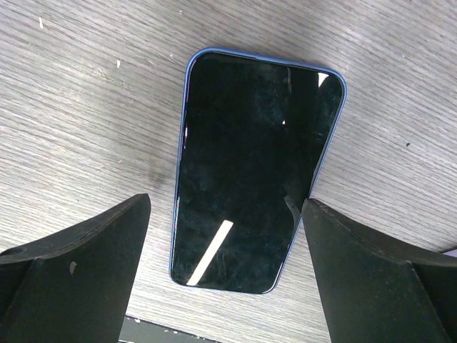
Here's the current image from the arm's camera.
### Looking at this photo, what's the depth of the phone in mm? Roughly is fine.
Its depth is about 130 millimetres.

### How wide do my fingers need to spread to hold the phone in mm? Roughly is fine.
Probably around 71 millimetres.

